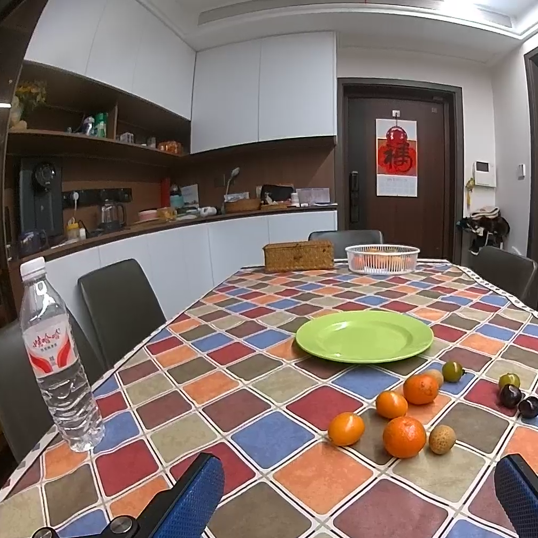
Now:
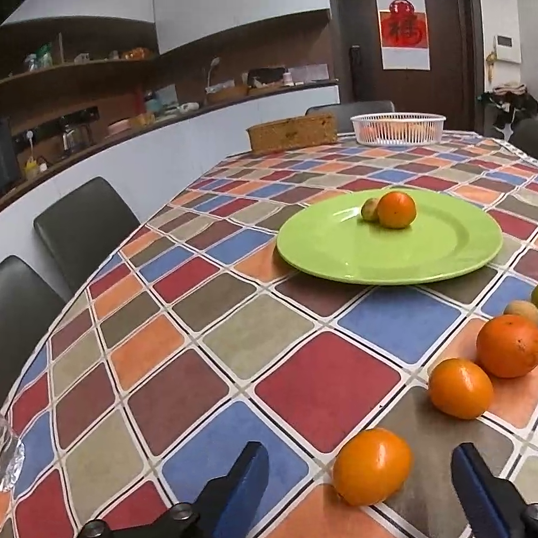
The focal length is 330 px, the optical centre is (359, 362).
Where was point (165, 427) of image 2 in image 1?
[231, 420]
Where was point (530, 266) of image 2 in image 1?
[451, 356]
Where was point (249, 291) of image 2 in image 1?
[278, 364]
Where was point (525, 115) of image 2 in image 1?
[497, 237]
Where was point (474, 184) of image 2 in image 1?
[430, 306]
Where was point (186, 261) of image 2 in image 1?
[229, 343]
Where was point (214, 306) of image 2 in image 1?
[255, 370]
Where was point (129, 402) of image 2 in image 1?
[203, 410]
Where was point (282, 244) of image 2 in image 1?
[299, 339]
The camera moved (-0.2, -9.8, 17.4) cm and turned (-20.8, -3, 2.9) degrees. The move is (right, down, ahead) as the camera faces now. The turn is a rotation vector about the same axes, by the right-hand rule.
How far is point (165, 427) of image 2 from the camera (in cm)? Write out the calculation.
Match in image 1: (231, 420)
Lens distortion: too large to triangulate
Estimated depth ≈ 18.1 cm
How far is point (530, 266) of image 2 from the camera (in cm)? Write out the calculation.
Match in image 1: (451, 356)
Lens distortion: too large to triangulate
Estimated depth ≈ 27.1 cm
